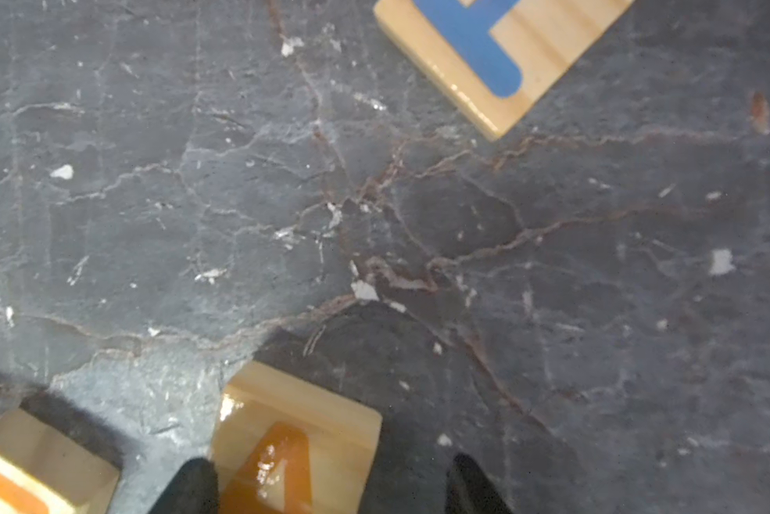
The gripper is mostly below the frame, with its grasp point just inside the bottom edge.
What's the planar correction from the current tool axis to the block at pixel (x=294, y=476)?
0.8 centimetres to the left and 0.3 centimetres up.
